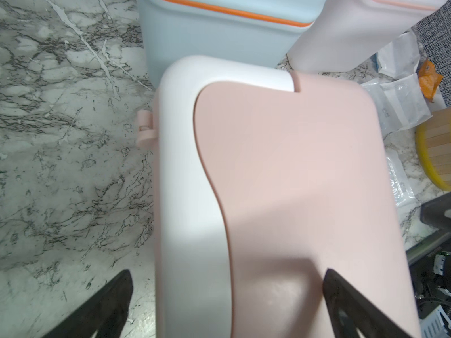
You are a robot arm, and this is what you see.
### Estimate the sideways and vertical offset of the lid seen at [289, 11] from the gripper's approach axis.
Right: 2.0 inches, up: 4.9 inches.

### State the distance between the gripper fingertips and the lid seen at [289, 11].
Roughly 7.1 inches.

